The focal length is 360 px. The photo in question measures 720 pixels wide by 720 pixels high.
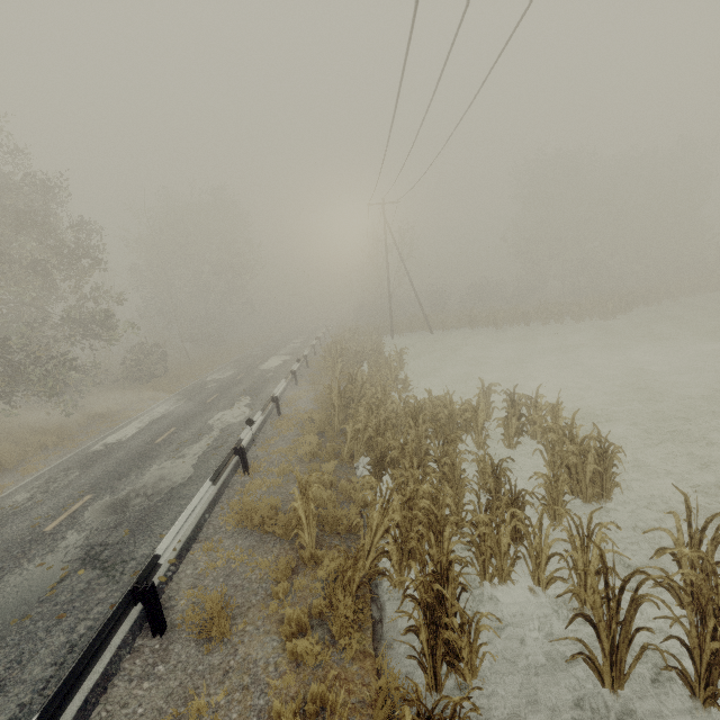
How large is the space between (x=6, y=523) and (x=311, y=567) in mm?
8623

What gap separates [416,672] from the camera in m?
4.86

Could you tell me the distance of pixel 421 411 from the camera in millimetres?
10812

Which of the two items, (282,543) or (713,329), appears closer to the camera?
(282,543)

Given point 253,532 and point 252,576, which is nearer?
point 252,576

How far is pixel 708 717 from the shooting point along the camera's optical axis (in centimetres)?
402

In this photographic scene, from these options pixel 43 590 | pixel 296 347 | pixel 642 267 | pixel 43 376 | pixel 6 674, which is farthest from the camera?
pixel 642 267

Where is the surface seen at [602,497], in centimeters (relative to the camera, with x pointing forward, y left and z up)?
(756, -509, -290)

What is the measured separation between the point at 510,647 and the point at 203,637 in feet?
14.6

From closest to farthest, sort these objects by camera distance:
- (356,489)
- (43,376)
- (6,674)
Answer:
(6,674), (356,489), (43,376)

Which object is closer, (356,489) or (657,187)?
(356,489)

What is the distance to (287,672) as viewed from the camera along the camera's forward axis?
4633mm

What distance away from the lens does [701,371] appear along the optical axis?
14.7m

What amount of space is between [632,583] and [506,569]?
208cm

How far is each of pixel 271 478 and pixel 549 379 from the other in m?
13.5

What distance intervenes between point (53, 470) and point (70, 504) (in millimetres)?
4083

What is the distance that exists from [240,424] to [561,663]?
40.5 ft

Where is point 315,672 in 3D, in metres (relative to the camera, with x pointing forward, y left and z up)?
(4.72, 0.58, -4.10)

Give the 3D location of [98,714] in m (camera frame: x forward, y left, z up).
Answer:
(4.54, 3.30, -4.47)
